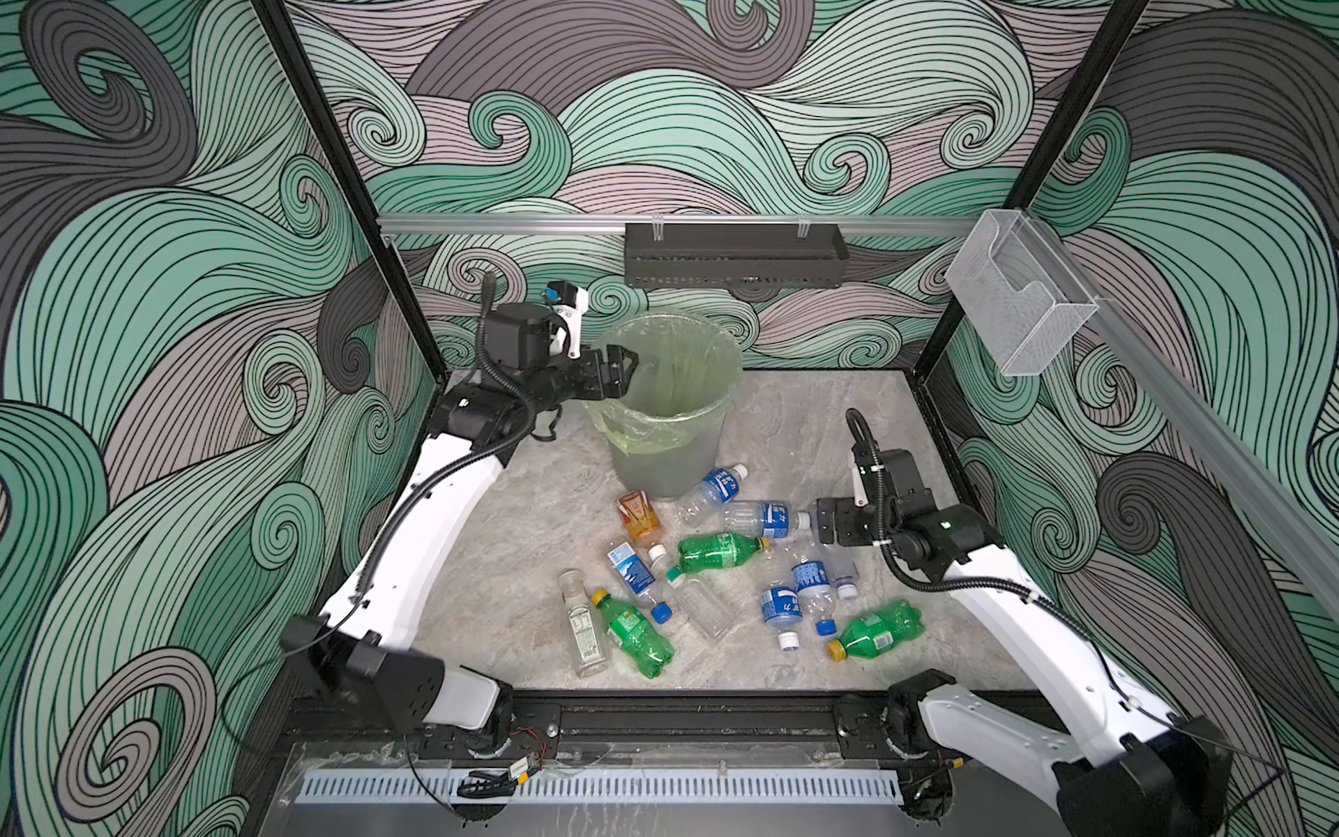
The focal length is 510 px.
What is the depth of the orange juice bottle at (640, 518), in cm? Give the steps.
Endpoints: (625, 491), (656, 545)
Actual size ≈ 11.4 cm
Apparent size = sqrt((656 - 625)^2 + (545 - 491)^2) = 62 px
Depth = focal length * actual size / apparent size = 510 * 11.4 / 62 = 93.8 cm
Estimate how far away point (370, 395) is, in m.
0.991
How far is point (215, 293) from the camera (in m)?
0.645
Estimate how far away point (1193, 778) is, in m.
0.403
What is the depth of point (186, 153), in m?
0.605
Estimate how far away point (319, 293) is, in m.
0.845
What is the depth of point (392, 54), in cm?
77.0
